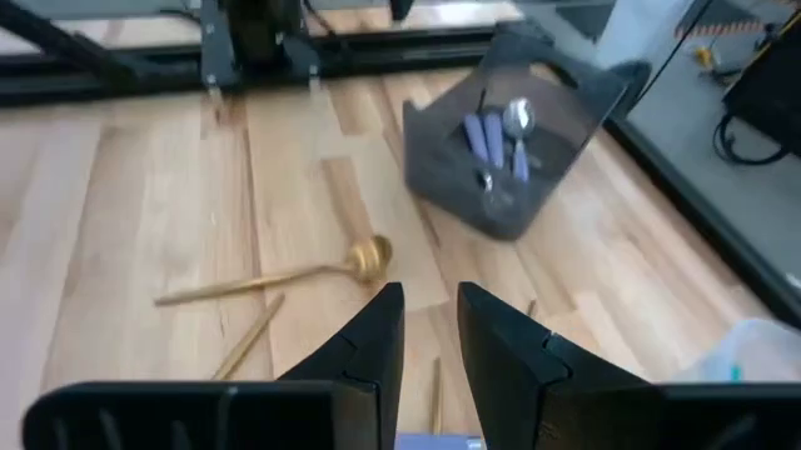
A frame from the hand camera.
Prompt: Estimate the distance from the fingertips to the gold spoon near (366,263). Measure in inches. Return JSON.
Response: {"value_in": 8.4}

Prompt: In the wrist view, how should the gripper be shifted to sit in line with the silver spoon near (518,113), in inches? Return JSON. Use signs: + is right and down.
Response: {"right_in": 4.6, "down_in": -0.6}

Prompt: The silver spoon near (518,113): how far in front of the fingers, along the direction the hand points, in inches? Return JSON.
Response: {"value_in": 14.0}

